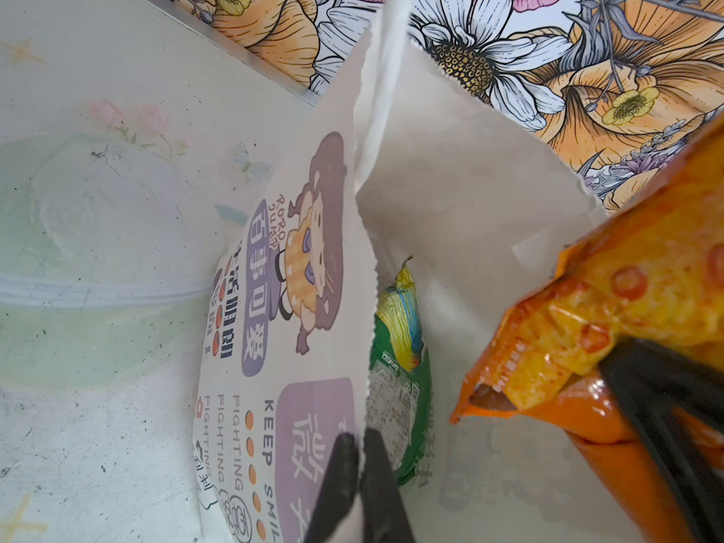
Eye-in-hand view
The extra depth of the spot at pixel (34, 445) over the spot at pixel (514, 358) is 5.2 in.
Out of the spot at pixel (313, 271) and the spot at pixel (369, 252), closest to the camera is the spot at pixel (369, 252).
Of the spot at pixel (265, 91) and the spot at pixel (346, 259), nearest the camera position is the spot at pixel (346, 259).
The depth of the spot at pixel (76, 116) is 11.6 in.
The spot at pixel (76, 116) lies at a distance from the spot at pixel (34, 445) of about 9.4 in.
